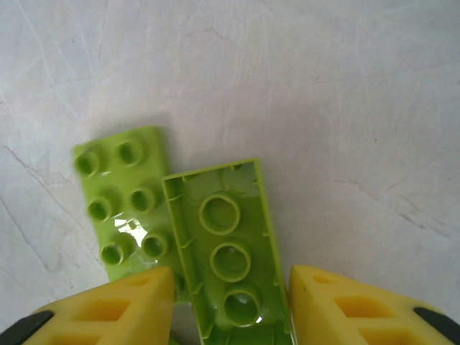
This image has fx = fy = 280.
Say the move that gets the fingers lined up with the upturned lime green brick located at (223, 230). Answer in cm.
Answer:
Left 0.2 centimetres, up 1.5 centimetres.
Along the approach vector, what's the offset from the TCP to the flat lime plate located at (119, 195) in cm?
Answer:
1.8 centimetres.
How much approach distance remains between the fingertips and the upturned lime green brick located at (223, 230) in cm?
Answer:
0.7 centimetres.
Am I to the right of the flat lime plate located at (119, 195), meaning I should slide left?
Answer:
Yes.
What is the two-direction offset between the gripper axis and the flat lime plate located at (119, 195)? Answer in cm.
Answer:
Left 3.9 centimetres, up 2.2 centimetres.
